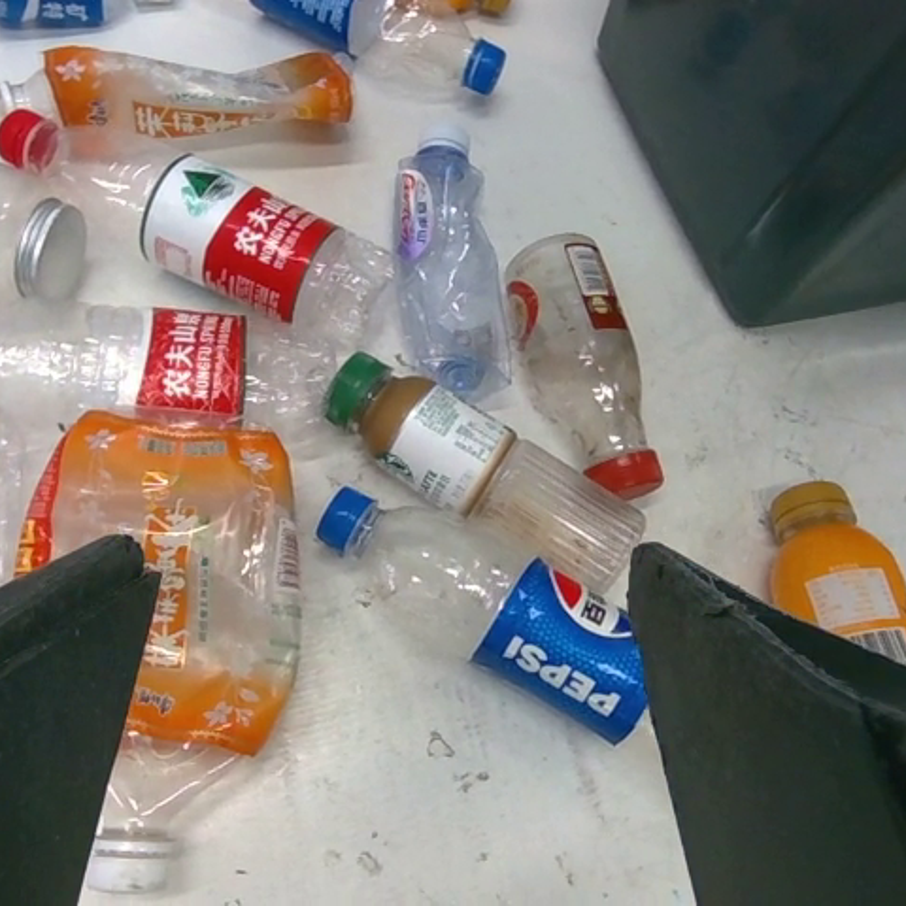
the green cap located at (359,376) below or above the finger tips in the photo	above
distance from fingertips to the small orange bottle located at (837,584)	32.4 cm
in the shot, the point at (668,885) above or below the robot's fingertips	below
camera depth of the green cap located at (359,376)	41.0 cm
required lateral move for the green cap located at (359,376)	left
